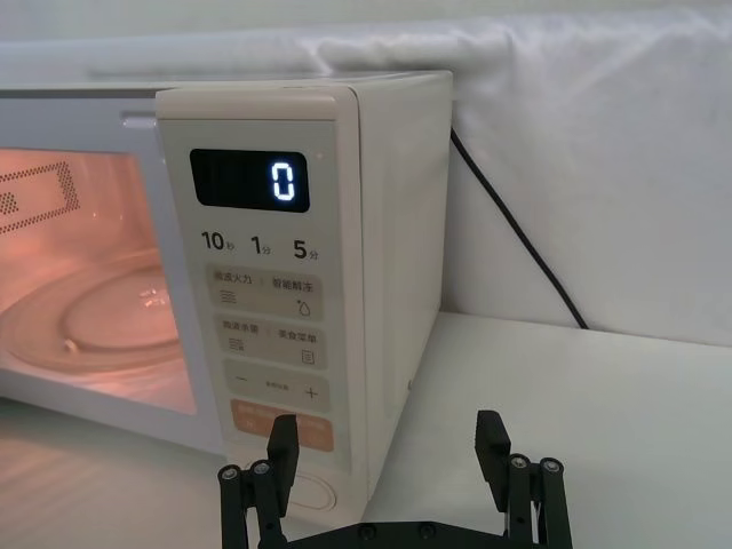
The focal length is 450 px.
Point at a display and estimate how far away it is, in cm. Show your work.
Position in the image: (253, 180)
Opposite edges: (248, 208), (251, 151)
Span in the image = √((251 - 248)² + (208 - 151)²) = 57 px
Real span ≈ 2.3 cm
Depth = focal length × real span / span in the image = 450 × 2.3 / 57 = 18.2 cm
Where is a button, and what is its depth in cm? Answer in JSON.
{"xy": [299, 389], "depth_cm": 22.2}
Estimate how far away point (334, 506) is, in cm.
25.3
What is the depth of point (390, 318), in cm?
26.6
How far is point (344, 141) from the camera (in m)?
0.167
